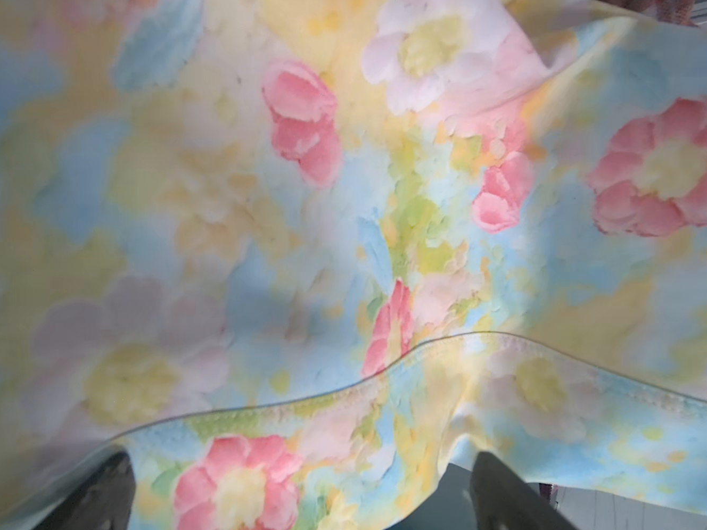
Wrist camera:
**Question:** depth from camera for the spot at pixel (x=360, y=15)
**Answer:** The depth is 107 mm.

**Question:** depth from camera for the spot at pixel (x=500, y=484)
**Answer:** The depth is 87 mm.

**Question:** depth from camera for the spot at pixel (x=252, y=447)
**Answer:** The depth is 101 mm.

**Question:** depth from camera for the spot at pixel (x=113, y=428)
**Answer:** The depth is 75 mm.

